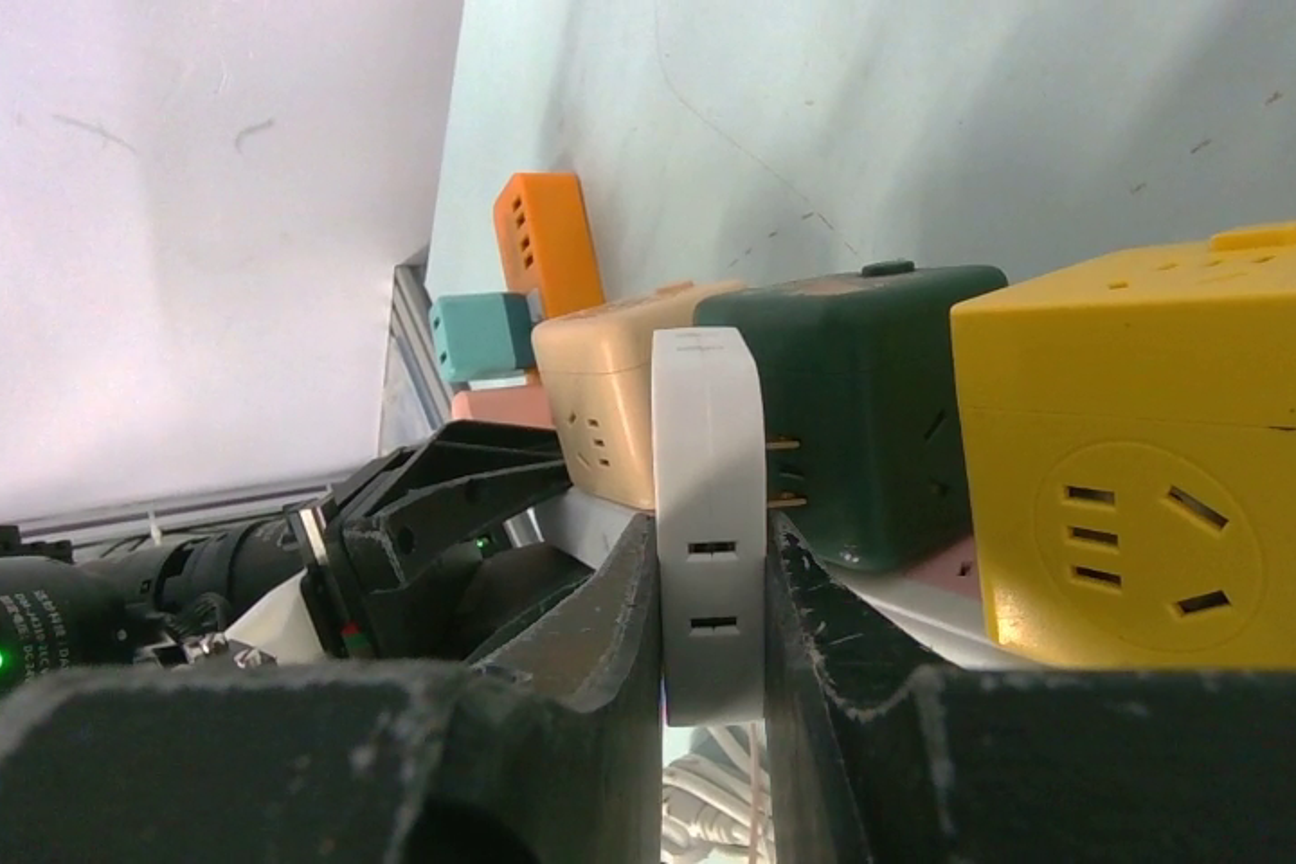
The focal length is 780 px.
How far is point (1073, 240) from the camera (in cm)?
19.7
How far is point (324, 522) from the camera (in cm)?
21.7
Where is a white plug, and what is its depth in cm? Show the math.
Pixel: (706, 391)
Edges: (657, 528), (765, 523)
Size in the image = sqrt((765 - 657)**2 + (528 - 523)**2) = 108 px
Actual size ~ 1.7 cm
Depth = focal length * actual size / size in the image = 780 * 1.7 / 108 = 12.3 cm
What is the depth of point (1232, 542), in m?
0.10
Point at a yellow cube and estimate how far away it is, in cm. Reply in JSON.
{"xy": [1221, 386], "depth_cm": 9.2}
